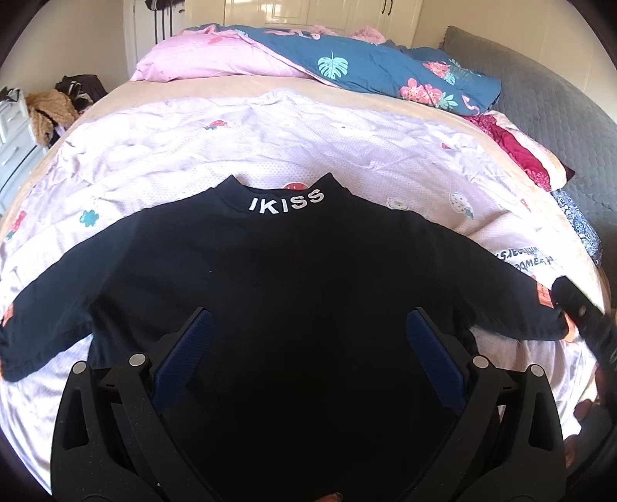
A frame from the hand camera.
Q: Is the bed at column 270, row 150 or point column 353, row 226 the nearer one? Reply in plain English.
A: Point column 353, row 226 is closest.
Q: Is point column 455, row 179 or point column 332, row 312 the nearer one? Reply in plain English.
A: Point column 332, row 312 is closest.
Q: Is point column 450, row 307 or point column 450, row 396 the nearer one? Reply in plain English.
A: Point column 450, row 396 is closest.
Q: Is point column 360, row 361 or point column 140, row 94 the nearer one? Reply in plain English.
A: Point column 360, row 361 is closest.
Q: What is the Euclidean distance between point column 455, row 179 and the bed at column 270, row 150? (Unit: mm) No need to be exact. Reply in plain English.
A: It's about 364 millimetres.
